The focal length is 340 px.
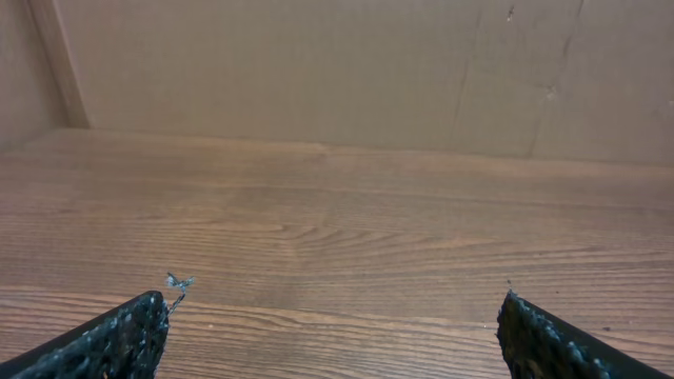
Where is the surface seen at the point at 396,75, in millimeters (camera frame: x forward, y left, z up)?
(561, -96, 189)

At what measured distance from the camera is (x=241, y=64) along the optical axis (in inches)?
22.46

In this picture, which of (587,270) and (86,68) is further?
(86,68)

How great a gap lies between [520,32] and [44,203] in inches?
27.65

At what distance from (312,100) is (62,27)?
429 mm

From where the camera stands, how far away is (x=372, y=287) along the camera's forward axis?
32.6cm

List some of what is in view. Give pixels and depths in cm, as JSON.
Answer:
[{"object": "cardboard wall", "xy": [316, 73], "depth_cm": 56.9}]

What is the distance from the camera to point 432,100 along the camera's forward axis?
578mm

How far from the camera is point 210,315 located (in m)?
0.290

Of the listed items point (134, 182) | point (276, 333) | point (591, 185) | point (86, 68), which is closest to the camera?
point (276, 333)

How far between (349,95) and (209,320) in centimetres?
42.1

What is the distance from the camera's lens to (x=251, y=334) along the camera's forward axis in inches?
10.89

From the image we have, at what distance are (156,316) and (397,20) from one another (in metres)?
0.541

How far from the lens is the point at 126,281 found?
1.045ft

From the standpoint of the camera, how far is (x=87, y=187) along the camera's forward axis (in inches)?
18.06

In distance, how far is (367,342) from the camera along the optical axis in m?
0.275

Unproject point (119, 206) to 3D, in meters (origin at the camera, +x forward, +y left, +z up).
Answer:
(0.424, 0.273, -0.021)

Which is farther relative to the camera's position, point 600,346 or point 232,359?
point 232,359
